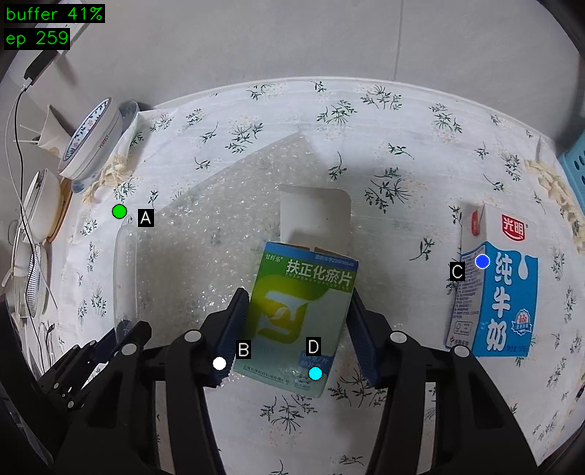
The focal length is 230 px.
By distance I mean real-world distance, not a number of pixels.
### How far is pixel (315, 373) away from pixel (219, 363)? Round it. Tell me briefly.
My estimate is 5 cm.

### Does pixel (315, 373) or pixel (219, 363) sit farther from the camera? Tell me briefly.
Pixel (315, 373) is the farther one.

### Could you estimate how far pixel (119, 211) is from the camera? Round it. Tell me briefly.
The camera is 23 cm from pixel (119, 211).

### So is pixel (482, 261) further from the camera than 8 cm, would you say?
Yep

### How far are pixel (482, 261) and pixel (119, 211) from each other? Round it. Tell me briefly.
About 39 cm, straight-line.

